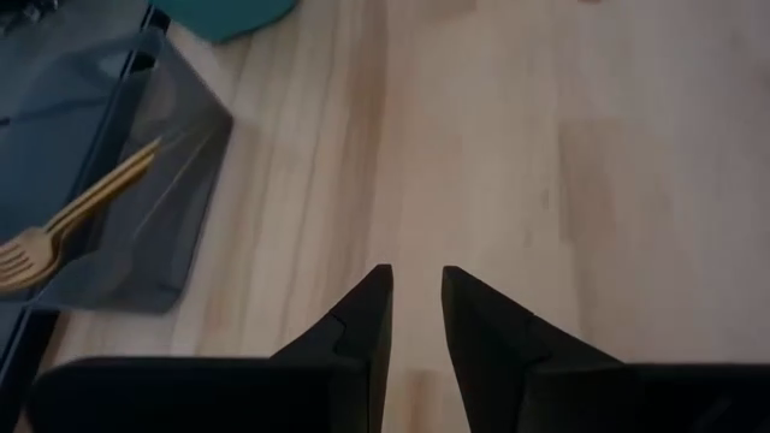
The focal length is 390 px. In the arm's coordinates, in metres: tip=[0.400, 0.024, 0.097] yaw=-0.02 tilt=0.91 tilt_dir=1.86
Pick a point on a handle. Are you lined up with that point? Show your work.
Handle: pixel (129, 170)
Going straight down, the gripper lands at: (483, 349)
Error right in the picture ≈ -0.246 m
Error up in the picture ≈ 0.142 m
Picture right, in the arm's axes = (cos(yaw), sin(yaw)) = (cos(-0.02), sin(-0.02)) = (1.000, -0.020)
Picture up, in the arm's axes = (-sin(yaw), cos(yaw)) = (0.020, 1.000)
Move = error right × picture right + error up × picture up = -0.246 × (1.000, -0.020) + 0.142 × (0.020, 1.000) = (-0.243, 0.147) m
New position = tip + move = (0.400, 0.024) + (-0.243, 0.147) = (0.157, 0.171) m
Length of the move = √((-0.243)² + 0.147²) = 0.284 m
Lined up (within 0.02 m)? 0.284 ≥ 0.02, so no
